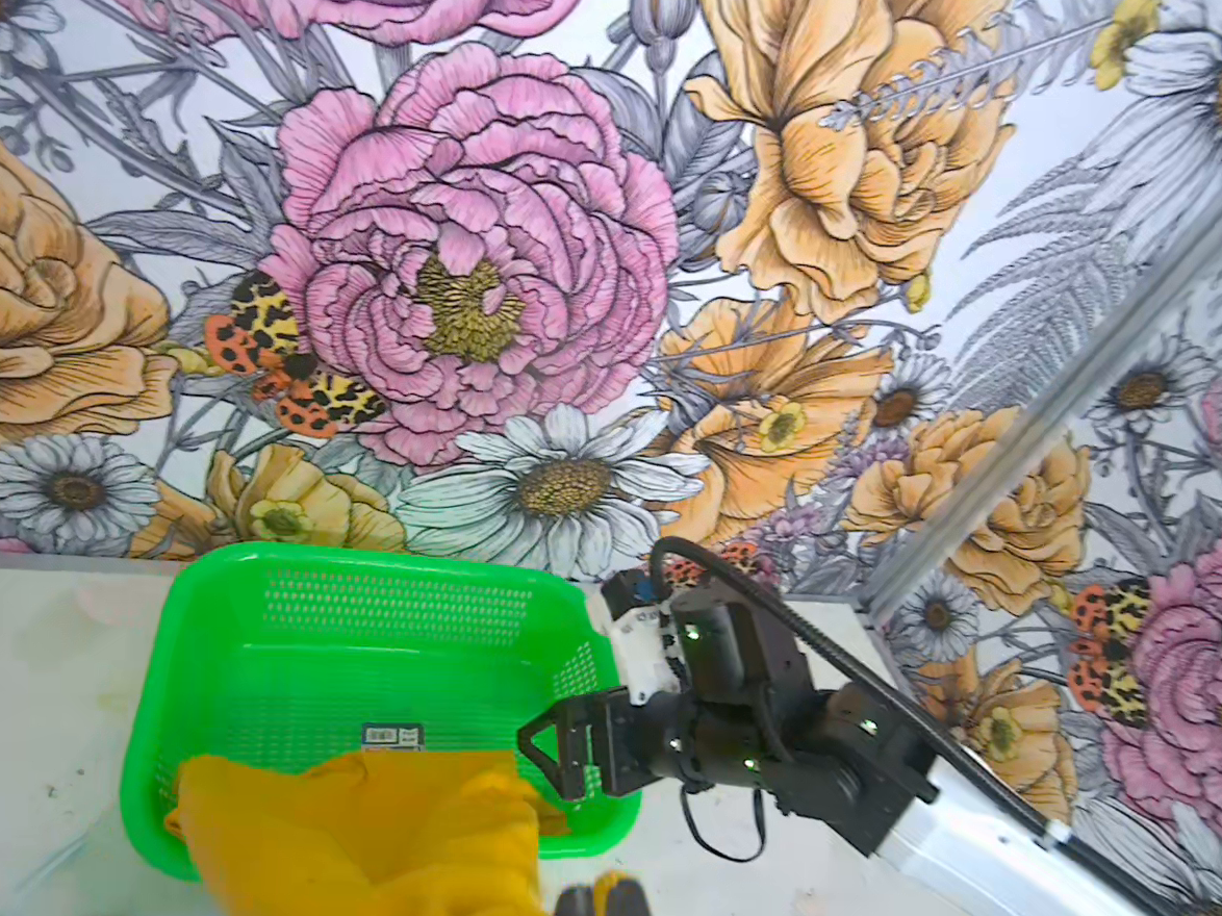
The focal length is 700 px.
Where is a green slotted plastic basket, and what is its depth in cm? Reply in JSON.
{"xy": [311, 645], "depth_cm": 66.8}
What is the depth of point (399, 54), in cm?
46.5
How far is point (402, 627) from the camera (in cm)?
69.2
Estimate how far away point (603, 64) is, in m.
0.50
